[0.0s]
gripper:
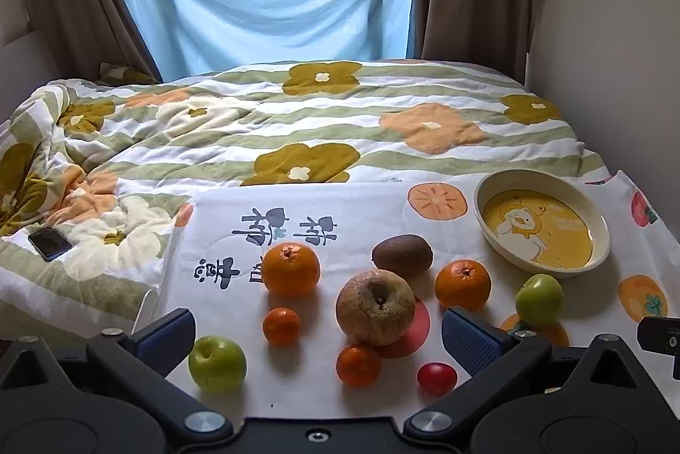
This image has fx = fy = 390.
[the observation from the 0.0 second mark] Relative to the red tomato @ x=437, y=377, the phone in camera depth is farther.
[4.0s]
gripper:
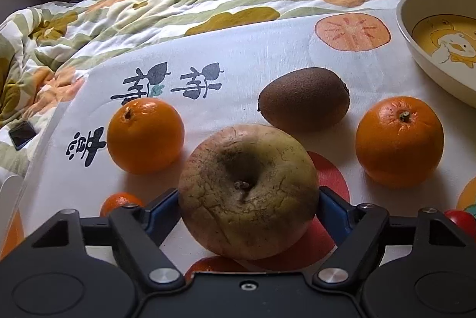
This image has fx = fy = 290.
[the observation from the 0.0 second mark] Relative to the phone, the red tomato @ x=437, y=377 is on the right in the image.
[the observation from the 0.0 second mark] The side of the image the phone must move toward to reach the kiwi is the right.
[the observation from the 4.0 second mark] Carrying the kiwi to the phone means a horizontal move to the left in the frame.
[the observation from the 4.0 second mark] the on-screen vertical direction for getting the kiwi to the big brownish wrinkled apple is down
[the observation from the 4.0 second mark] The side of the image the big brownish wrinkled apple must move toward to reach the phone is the left.
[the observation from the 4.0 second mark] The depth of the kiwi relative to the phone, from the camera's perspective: closer.
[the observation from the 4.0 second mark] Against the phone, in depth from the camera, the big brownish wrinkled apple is closer.
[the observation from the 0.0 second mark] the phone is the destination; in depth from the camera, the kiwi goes farther
